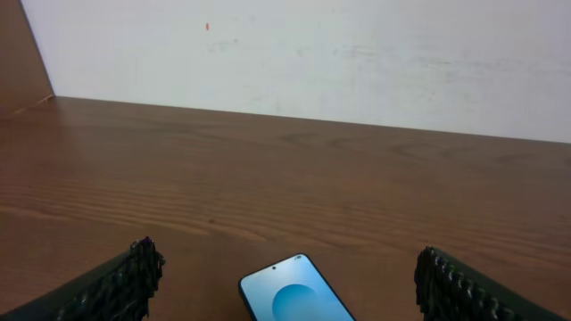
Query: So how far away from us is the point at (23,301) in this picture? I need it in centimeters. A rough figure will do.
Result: around 25cm
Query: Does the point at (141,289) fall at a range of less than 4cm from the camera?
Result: no
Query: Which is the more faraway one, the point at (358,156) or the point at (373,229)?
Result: the point at (358,156)
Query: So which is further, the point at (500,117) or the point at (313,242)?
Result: the point at (500,117)
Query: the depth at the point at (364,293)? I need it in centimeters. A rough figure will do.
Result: around 27cm
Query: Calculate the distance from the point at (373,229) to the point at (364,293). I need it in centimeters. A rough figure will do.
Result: around 9cm
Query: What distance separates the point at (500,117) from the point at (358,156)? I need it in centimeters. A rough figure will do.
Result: around 35cm
